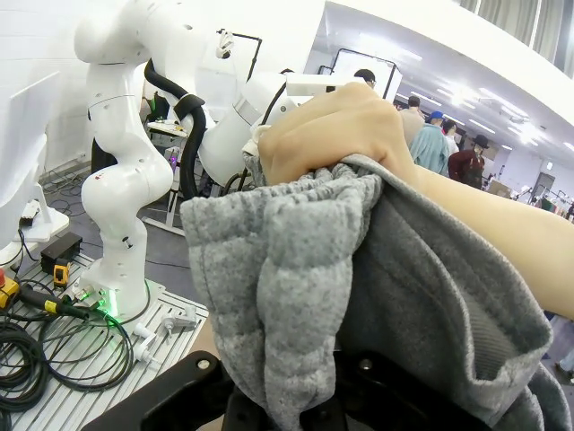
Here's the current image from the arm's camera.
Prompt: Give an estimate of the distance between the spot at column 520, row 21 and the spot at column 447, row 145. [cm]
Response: The distance is about 195.8 cm.

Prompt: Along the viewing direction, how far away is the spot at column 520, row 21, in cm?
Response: Looks like 259.5 cm.

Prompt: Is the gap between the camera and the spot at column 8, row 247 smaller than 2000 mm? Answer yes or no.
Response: yes

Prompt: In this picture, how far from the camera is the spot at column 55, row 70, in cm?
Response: It's roughly 206.7 cm from the lens.

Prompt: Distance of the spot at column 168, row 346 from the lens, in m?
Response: It's roughly 0.718 m from the lens.

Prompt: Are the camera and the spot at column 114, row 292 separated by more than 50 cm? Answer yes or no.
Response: yes

